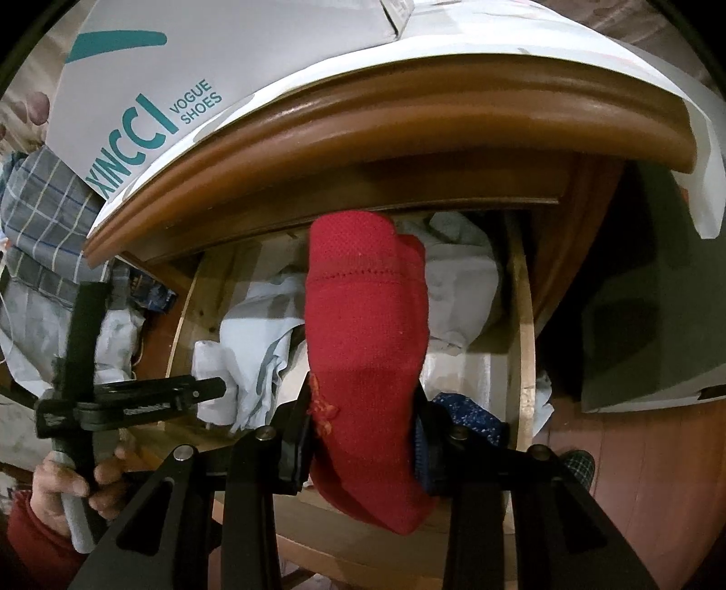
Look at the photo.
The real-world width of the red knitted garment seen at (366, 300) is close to 4 cm.
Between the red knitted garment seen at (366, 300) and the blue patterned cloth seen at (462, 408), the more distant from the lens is the blue patterned cloth.
